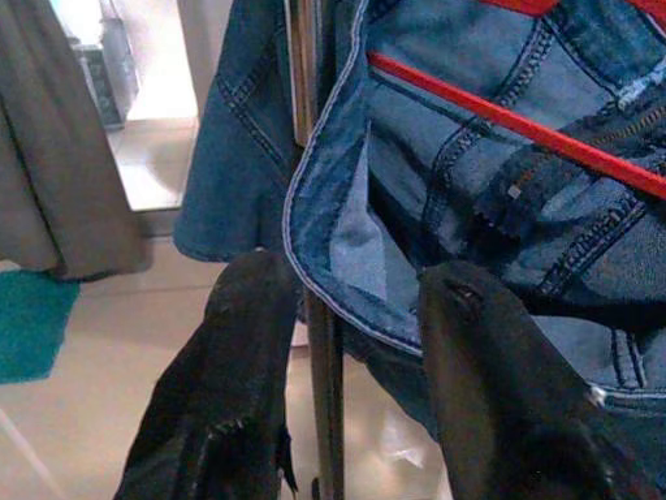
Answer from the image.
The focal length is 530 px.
Of pixel x=634, y=125 and pixel x=89, y=285, the camera is closer to pixel x=634, y=125.
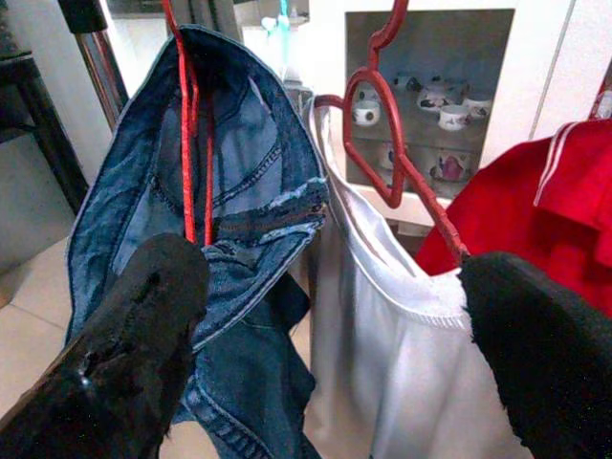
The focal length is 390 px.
Of pixel x=571, y=438 and pixel x=149, y=224, the camera is closer to pixel x=571, y=438.
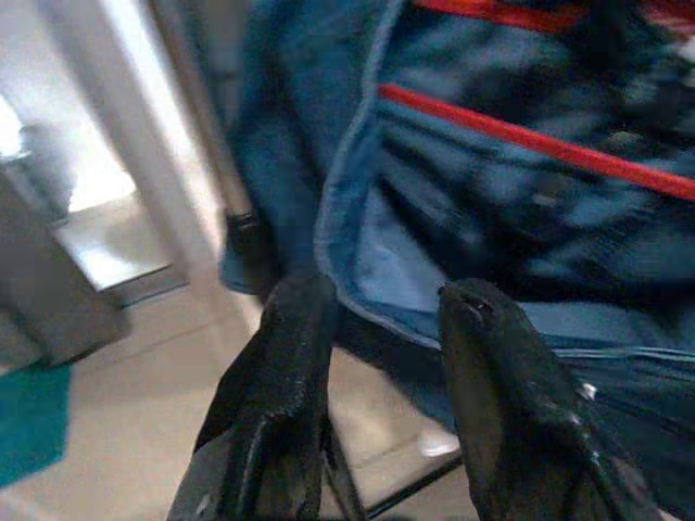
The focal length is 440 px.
Of pixel x=442, y=299 and pixel x=225, y=389, the camera is closer to pixel x=225, y=389.
